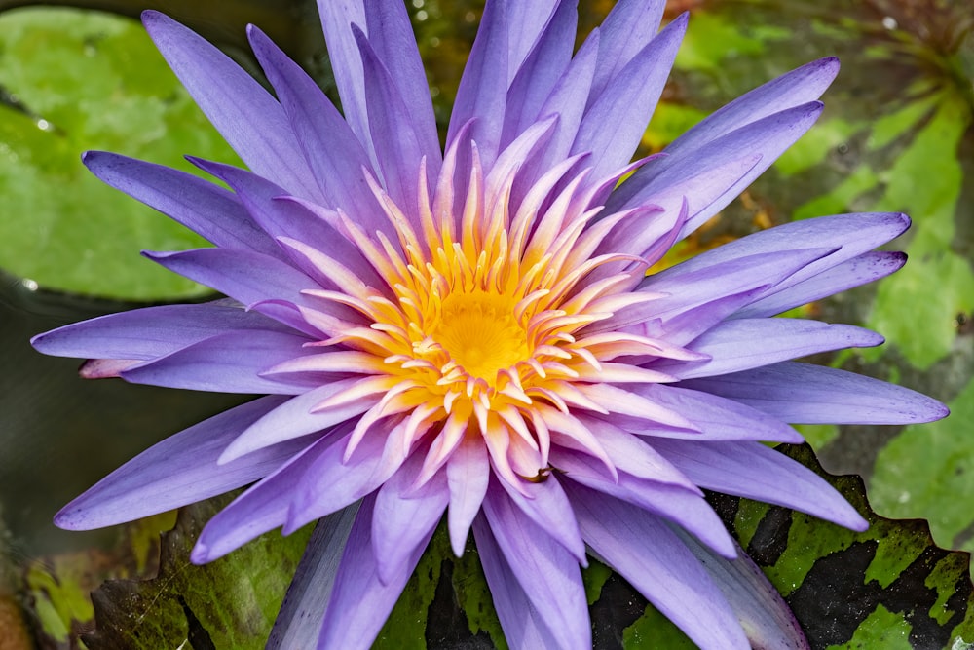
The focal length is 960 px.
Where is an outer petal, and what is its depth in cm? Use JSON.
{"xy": [822, 395], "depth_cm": 15.3}
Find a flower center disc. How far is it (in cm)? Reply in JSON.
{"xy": [481, 333], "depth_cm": 17.5}
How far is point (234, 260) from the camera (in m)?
0.14
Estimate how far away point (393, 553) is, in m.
0.13
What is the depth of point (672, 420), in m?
0.14
